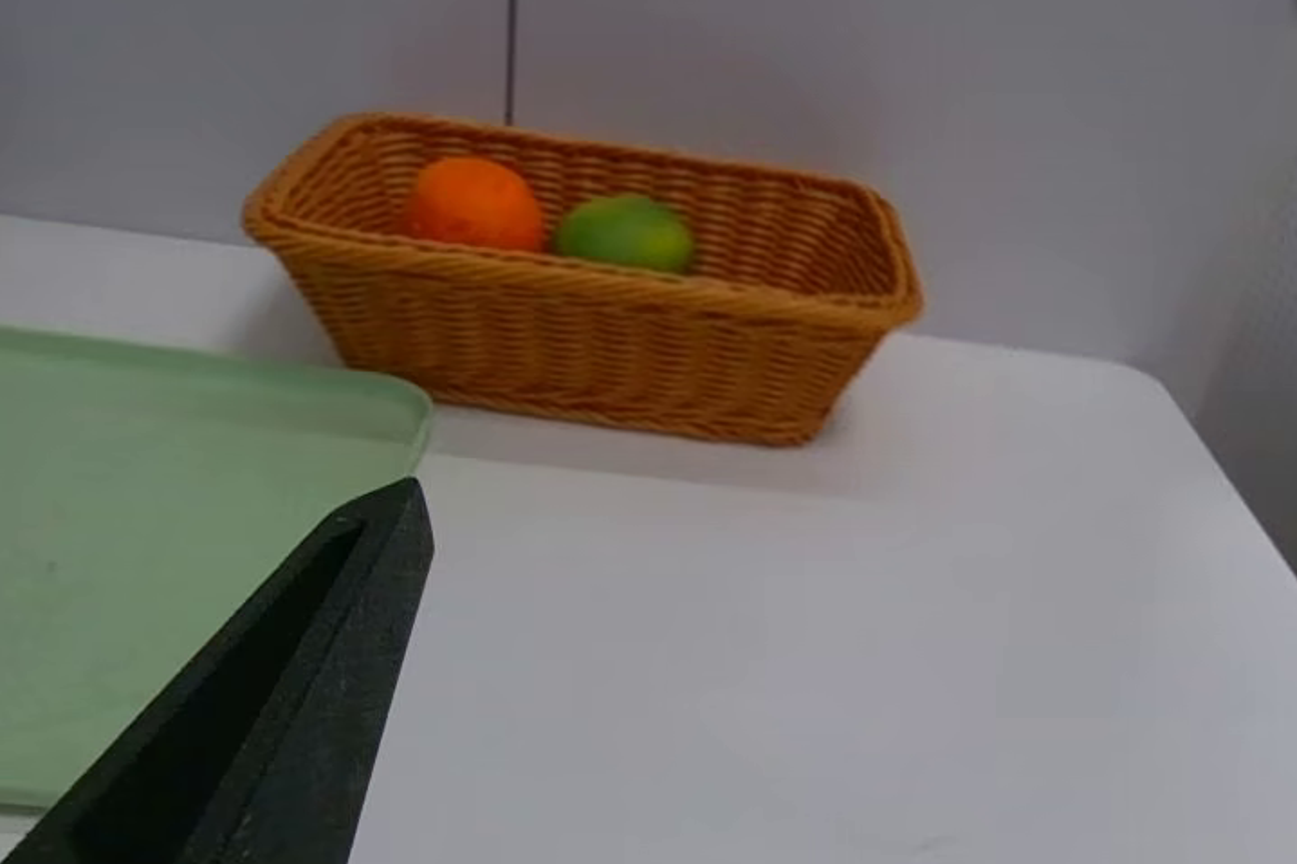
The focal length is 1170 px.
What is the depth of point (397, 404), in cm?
52.3
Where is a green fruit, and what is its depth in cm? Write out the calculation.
Location: (625, 231)
Opposite edges: (563, 219), (692, 239)
Size in pixels = sqrt((692 - 563)^2 + (239 - 219)^2) = 131 px
Real size ≈ 6.3 cm
Depth = focal length * real size / size in pixels = 1170 * 6.3 / 131 = 56.3 cm
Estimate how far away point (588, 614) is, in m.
0.431
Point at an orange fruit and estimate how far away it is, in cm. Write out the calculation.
Location: (471, 204)
Opposite edges: (412, 193), (539, 209)
Size in pixels = sqrt((539 - 412)^2 + (209 - 193)^2) = 128 px
Real size ≈ 6.0 cm
Depth = focal length * real size / size in pixels = 1170 * 6.0 / 128 = 54.8 cm
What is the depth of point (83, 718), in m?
0.351
